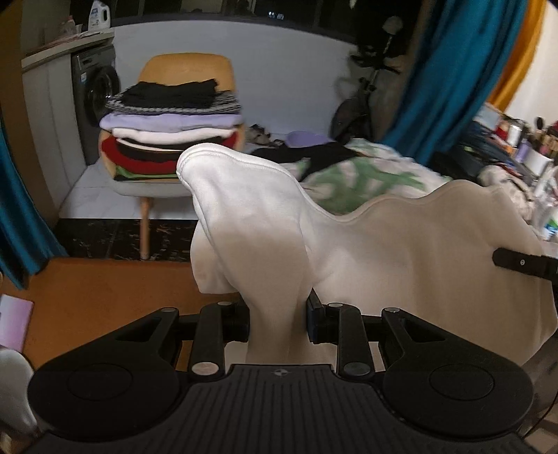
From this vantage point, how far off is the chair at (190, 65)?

About 86 centimetres.

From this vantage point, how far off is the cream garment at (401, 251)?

About 17 centimetres.

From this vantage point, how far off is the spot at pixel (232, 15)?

About 143 centimetres.

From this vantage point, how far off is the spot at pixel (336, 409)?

About 5 centimetres.

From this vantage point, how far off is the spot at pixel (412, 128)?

About 84 centimetres.

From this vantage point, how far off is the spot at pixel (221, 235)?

About 13 centimetres.

